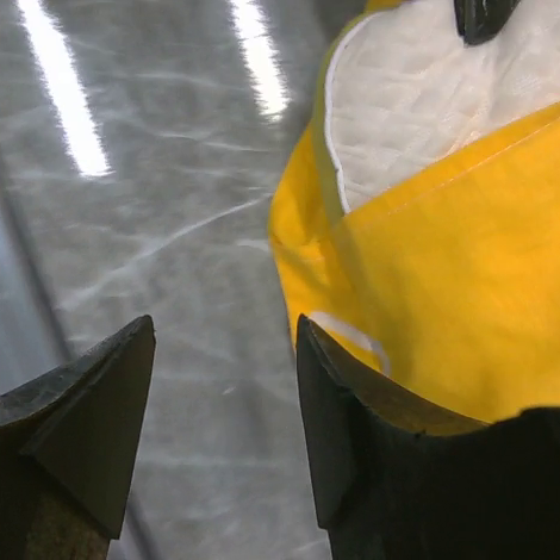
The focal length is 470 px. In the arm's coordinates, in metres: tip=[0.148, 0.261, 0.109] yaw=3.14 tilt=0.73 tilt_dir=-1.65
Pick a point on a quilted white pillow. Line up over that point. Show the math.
Quilted white pillow: at (414, 94)
Spot straight below the gripper: (218, 277)
Error right in the picture ≈ 0.073 m
Error up in the picture ≈ 0.079 m
Picture right, in the arm's axes = (cos(yaw), sin(yaw)) = (cos(3.14), sin(3.14)) = (-1.000, 0.002)
Picture up, in the arm's axes = (-sin(yaw), cos(yaw)) = (-0.002, -1.000)
Move = error right × picture right + error up × picture up = 0.073 × (-1.000, 0.002) + 0.079 × (-0.002, -1.000) = (-0.073, -0.079) m
Goal = tip + move = (0.148, 0.261) + (-0.073, -0.079) = (0.075, 0.182) m
Distance to move = √((-0.073)² + (-0.079)²) = 0.108 m
Lined up already (within 0.02 m)? 0.108 ≥ 0.02, so no
